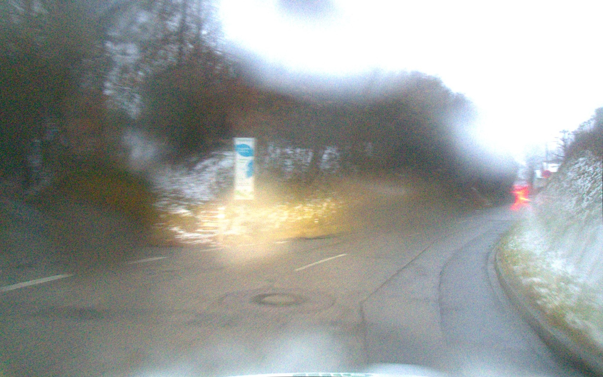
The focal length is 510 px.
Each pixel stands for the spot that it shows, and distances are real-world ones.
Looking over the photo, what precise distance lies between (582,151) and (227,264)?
18.5m

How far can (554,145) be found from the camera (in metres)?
37.7

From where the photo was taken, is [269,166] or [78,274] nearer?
[78,274]

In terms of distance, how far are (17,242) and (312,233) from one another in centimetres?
926

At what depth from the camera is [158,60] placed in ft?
49.8

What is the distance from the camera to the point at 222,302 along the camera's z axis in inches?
271

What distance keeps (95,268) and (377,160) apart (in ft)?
70.5

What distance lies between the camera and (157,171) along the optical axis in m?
22.9

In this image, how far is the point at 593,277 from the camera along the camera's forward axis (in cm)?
685

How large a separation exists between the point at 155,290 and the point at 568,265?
631cm

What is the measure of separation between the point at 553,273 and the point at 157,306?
5.55 metres

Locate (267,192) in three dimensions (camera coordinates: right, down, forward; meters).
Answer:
(-1.41, 0.22, 18.26)

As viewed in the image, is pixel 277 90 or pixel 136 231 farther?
pixel 277 90

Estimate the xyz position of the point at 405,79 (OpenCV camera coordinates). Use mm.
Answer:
(5398, -5491, 27706)

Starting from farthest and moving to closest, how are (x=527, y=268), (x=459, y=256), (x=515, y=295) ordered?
(x=459, y=256), (x=527, y=268), (x=515, y=295)

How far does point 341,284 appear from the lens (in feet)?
27.0

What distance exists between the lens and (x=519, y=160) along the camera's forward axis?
38.6m

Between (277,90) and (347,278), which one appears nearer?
(347,278)

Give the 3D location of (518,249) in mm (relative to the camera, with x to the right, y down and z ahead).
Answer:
(4387, 1258, 10506)

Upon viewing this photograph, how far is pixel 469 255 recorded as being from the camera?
12048 mm

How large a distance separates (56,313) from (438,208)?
33078 mm

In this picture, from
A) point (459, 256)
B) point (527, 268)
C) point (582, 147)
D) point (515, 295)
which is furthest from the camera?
point (582, 147)

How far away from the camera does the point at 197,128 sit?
26662 millimetres
